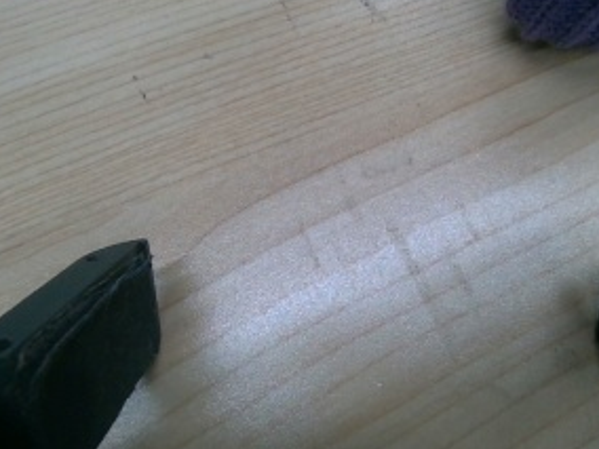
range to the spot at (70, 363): 6.4 cm.
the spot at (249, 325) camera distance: 10.2 cm.
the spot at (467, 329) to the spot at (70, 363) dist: 7.5 cm.
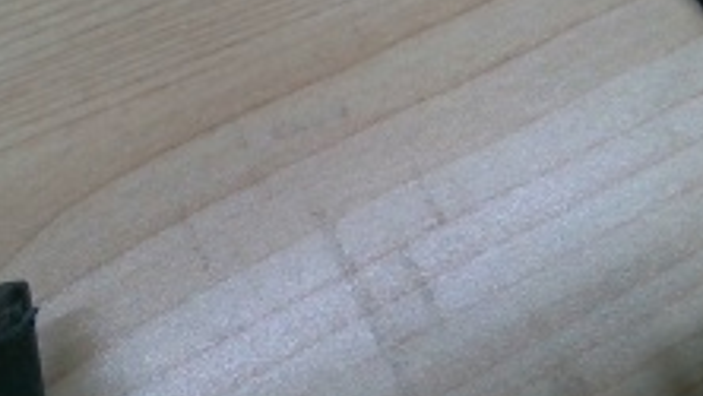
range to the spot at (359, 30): 12.2 cm.
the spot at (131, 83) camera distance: 11.6 cm.
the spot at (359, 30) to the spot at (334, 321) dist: 5.1 cm.
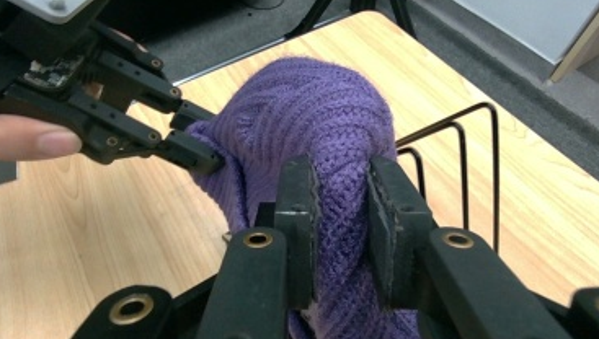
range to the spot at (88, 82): 20.6 cm.
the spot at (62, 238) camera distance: 34.4 cm.
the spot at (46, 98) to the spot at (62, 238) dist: 22.4 cm.
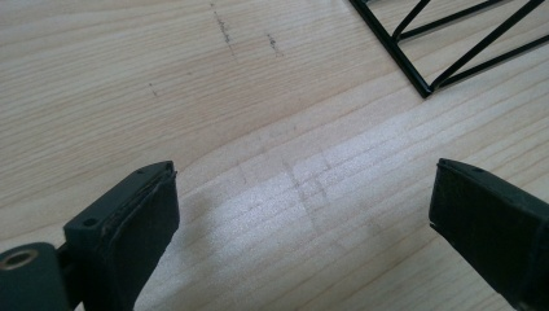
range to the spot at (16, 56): 14.2 cm.
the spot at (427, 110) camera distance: 13.5 cm.
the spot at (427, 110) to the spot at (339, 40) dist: 5.8 cm.
